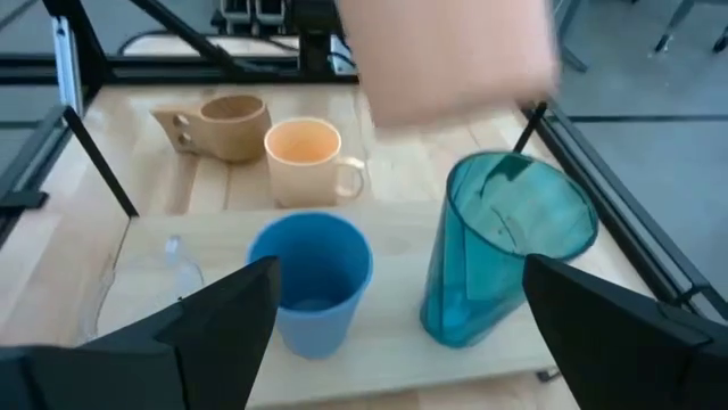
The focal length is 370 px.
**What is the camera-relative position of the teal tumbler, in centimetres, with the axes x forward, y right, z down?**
(26.2, 10.9, 0.4)

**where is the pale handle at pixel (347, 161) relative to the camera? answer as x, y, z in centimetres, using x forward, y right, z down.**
(41.8, -2.1, -5.1)

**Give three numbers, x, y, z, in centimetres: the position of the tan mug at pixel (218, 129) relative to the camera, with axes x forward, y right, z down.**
(46.3, -18.6, -9.7)

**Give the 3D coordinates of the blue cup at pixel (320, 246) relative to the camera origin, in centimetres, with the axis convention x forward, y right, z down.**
(28.5, -3.6, 3.1)

